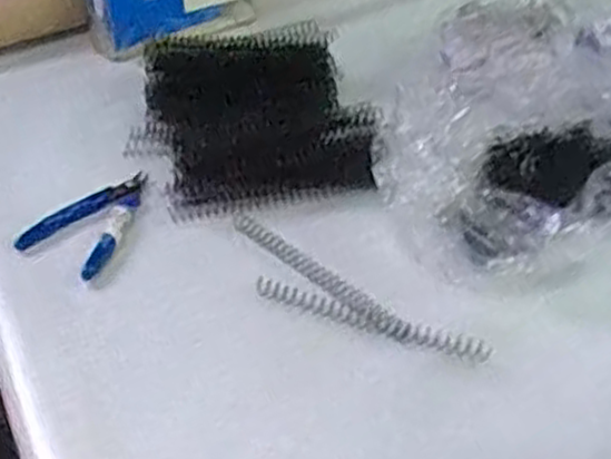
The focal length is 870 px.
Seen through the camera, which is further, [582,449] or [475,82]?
[475,82]

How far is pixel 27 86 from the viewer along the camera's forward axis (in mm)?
806

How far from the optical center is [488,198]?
577 millimetres

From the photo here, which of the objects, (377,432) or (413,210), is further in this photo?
(413,210)

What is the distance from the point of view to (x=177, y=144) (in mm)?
692

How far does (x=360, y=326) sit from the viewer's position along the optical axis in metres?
0.551

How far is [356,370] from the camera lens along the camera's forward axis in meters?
0.519

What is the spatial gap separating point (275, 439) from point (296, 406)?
27 mm

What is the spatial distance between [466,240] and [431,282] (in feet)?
0.117

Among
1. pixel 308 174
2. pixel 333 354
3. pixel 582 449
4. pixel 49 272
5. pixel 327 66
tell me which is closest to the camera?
pixel 582 449

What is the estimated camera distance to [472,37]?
73.1cm

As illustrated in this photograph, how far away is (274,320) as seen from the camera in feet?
1.825

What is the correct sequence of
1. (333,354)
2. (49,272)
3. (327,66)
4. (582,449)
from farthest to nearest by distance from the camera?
(327,66), (49,272), (333,354), (582,449)

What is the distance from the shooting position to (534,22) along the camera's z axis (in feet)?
2.380

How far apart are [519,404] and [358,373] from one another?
90 mm

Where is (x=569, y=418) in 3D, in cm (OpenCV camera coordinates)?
(14.4, 10.4, 49.9)

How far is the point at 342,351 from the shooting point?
0.533 meters

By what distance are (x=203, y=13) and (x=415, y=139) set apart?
33.3cm

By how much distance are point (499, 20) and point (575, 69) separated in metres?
0.088

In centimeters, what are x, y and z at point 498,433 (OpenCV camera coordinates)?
(10.4, 11.2, 48.9)

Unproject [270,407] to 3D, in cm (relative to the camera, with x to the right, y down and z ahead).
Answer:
(-2.0, 10.2, 50.1)

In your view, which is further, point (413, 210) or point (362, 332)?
point (413, 210)

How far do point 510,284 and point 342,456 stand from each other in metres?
0.168
